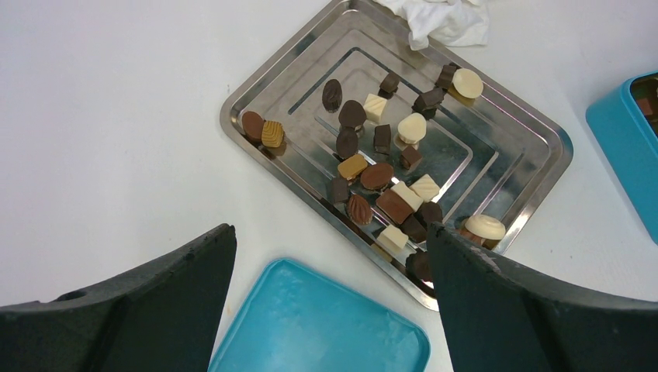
Q: If the end effector travels 0.5 m straight along where it's pointed, does it stop short of the chocolate @ (332, 92)?
(1) Yes
(2) No
A: 2
Q: The steel tray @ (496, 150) is on the left or the right of the end effector?
(1) left
(2) right
A: 2
Q: Figure out whether the teal box @ (627, 139) lies left or right of the hand.
(1) right
(2) left
A: 1
Q: How far in front of the tool tip does the teal box @ (627, 139) sit along the tool axis, ignoring sideways offset?
(1) 0.344 m
(2) 0.669 m
(3) 0.177 m
A: 3
